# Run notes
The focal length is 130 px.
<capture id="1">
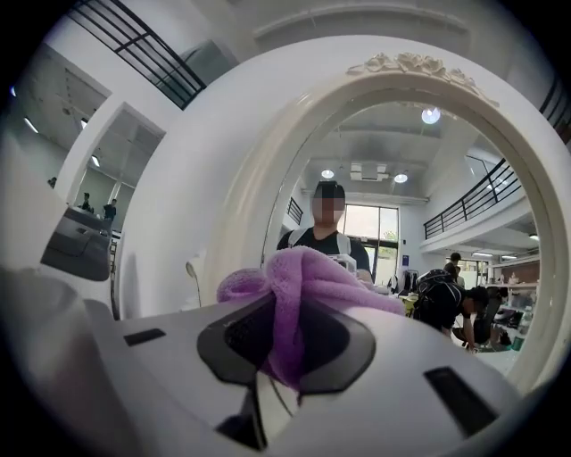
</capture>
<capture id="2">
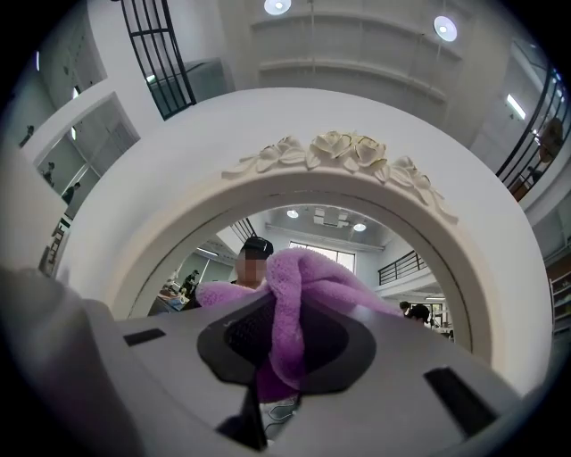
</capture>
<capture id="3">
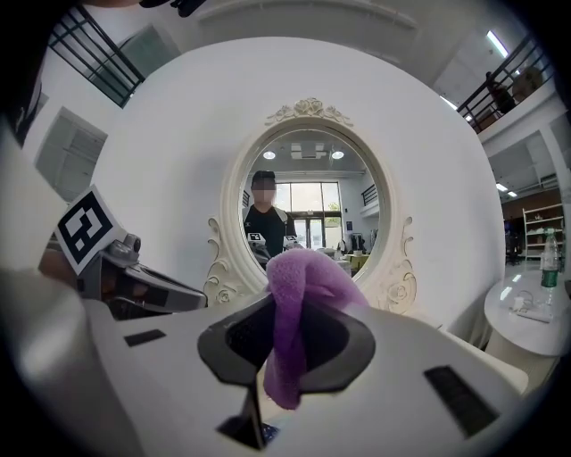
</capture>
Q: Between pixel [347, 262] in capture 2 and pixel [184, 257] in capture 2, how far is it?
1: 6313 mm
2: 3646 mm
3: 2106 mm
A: 1
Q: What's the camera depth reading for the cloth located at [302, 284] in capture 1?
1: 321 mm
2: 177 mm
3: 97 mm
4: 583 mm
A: 3
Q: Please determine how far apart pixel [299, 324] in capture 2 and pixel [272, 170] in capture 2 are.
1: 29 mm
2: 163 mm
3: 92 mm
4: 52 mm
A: 2
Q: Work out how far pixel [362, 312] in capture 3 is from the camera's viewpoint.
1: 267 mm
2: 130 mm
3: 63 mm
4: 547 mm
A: 3
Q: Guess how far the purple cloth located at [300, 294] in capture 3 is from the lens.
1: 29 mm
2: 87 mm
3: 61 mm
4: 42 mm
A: 2
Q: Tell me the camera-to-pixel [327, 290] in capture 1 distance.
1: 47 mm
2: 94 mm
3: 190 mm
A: 2
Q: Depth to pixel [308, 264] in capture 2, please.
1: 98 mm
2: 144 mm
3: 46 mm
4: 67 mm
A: 1
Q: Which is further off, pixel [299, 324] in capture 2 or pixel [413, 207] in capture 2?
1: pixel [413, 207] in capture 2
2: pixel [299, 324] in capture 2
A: 1
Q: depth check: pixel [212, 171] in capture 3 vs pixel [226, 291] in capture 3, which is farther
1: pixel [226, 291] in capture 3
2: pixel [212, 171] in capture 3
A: 2
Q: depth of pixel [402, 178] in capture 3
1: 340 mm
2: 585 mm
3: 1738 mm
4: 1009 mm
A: 1
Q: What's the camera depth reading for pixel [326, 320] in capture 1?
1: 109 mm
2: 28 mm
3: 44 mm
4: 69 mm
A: 4
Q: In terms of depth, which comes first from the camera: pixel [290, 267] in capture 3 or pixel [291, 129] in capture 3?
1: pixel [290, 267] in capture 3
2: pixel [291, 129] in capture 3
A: 1
